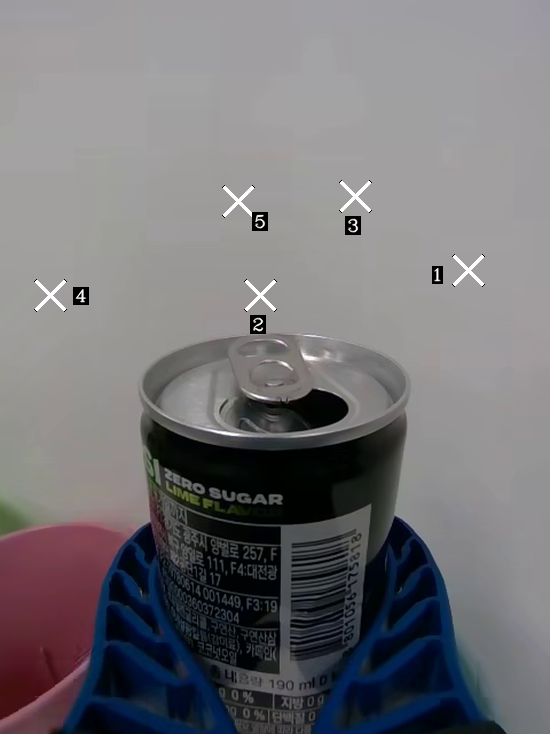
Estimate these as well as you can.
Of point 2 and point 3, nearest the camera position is point 3.
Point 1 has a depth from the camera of 196 millimeters.
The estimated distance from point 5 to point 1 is 115 millimeters.
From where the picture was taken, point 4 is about 298 millimeters away.
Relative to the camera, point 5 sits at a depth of 228 millimeters.
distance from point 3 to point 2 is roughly 68 millimeters
